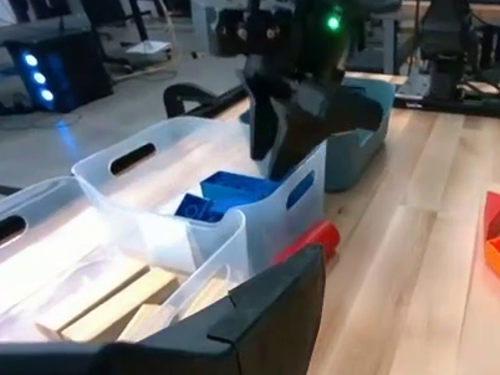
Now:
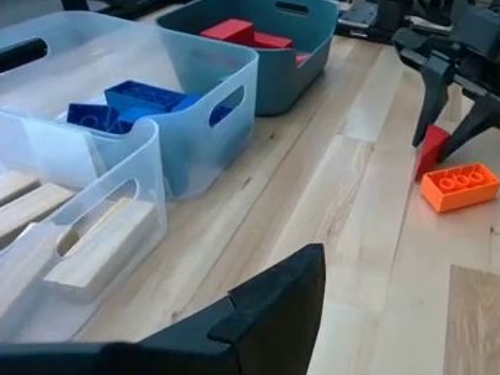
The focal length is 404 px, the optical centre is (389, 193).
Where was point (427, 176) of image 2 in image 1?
[489, 243]
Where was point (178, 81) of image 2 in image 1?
[257, 167]
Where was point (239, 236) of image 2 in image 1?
hidden
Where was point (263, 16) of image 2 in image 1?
hidden
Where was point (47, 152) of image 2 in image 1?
[155, 240]
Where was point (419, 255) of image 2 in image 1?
[488, 325]
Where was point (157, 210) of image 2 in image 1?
hidden
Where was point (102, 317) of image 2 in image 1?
out of view
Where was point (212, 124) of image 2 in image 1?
[288, 208]
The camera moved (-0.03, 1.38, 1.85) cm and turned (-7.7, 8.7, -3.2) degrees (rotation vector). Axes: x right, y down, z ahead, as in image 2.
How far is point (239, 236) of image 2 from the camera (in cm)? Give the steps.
In image 1: hidden, so can't triangulate
Depth by eye ≈ 30.2 cm
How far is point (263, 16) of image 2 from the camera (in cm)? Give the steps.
In image 1: hidden, so can't triangulate
Depth by eye ≈ 54.8 cm
